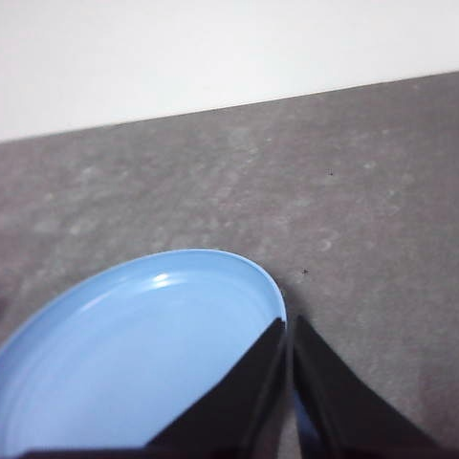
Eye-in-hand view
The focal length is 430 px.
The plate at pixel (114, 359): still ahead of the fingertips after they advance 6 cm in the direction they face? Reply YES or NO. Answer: YES
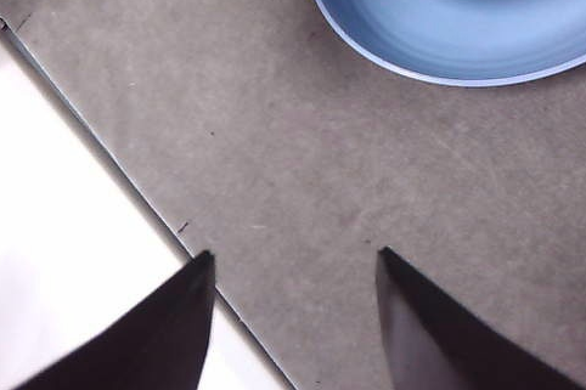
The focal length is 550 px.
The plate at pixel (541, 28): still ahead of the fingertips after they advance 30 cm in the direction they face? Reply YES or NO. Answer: NO
